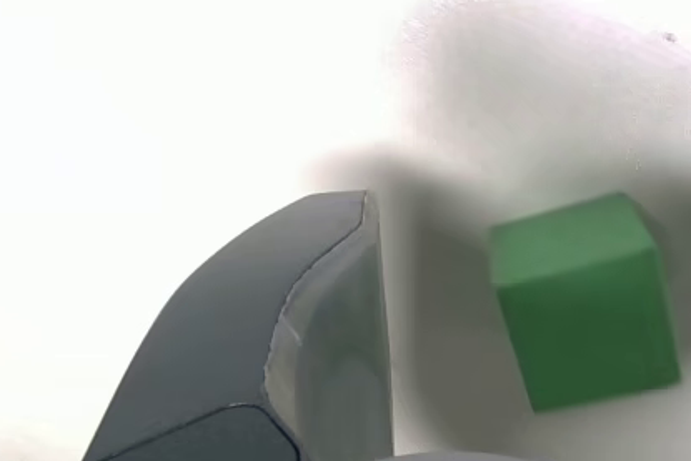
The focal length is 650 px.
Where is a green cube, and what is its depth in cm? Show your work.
Pixel: (580, 285)
Edge pixels: (560, 210), (610, 396)
Apparent size = sqrt((610 - 560)^2 + (396 - 210)^2) = 193 px
True size: about 5.2 cm
Depth = focal length * true size / apparent size = 650 * 5.2 / 193 = 17.5 cm
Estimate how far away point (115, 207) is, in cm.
21.1
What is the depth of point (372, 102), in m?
0.184
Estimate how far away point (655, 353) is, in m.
0.164
